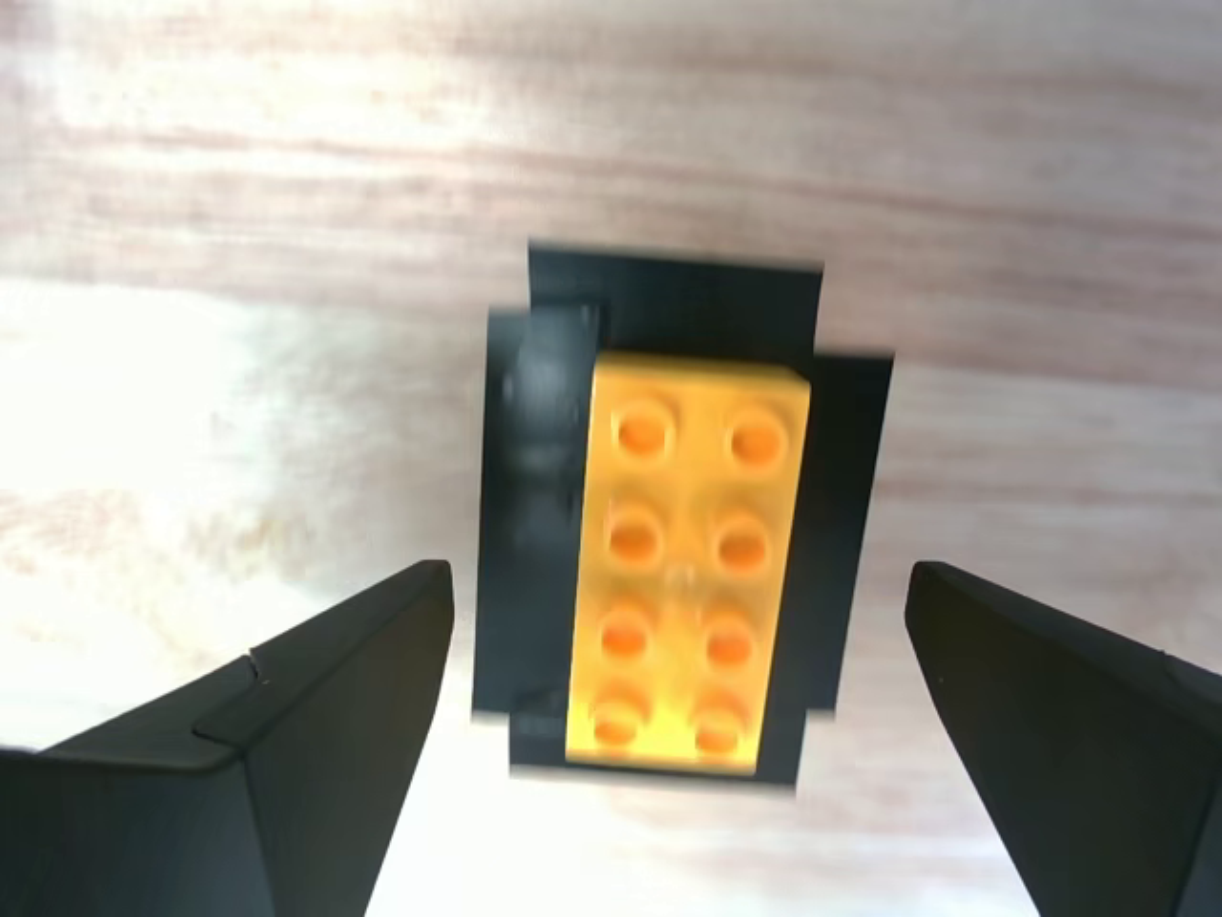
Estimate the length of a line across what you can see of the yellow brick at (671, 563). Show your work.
Physical span ≈ 3.2 cm
Opposite edges: (581, 557), (783, 572)
Apparent span = √((783 - 581)² + (572 - 557)²) = 203 px
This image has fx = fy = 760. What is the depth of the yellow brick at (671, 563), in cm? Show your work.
Distance from the camera = focal length × physical span / apparent span = 760 × 3.2 / 203 = 12.0 cm
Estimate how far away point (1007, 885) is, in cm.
16.2
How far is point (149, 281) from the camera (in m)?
0.131
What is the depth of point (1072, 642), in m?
0.078
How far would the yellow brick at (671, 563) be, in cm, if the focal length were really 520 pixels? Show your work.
Distance from the camera = focal length × physical span / apparent span = 520 × 3.2 / 203 = 8.2 cm
